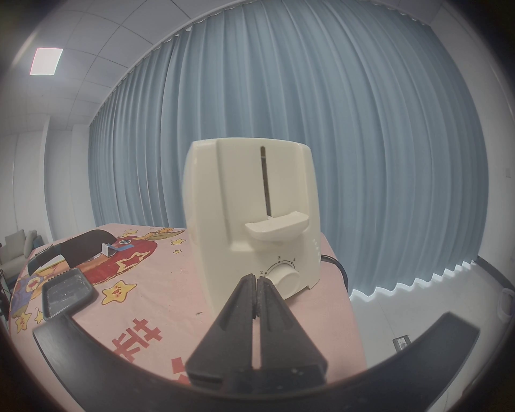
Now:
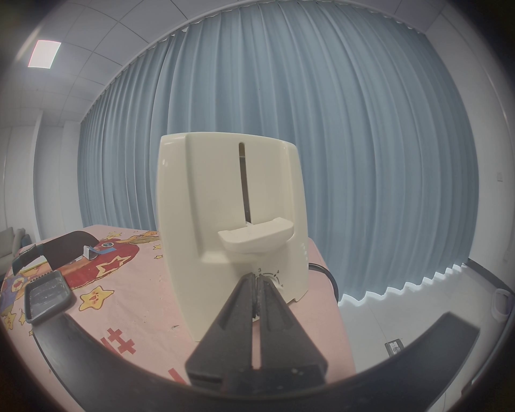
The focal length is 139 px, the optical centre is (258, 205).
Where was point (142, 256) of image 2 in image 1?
[160, 251]
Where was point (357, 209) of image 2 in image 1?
[368, 203]
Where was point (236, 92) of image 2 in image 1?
[244, 89]
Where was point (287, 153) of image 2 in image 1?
[302, 154]
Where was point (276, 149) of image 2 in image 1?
[293, 150]
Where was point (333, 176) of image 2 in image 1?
[344, 170]
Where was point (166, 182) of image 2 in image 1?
[199, 182]
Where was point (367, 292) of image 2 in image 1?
[376, 288]
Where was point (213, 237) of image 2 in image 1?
[240, 229]
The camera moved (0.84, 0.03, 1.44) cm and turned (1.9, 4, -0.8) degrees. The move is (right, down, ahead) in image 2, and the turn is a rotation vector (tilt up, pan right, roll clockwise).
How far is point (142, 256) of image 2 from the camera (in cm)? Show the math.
Same point in image 1: (160, 251)
Lens distortion: too large to triangulate
Estimated depth ≈ 23.0 cm
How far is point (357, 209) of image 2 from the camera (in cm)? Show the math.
Same point in image 1: (368, 203)
Lens distortion: too large to triangulate
Estimated depth ≈ 71.2 cm
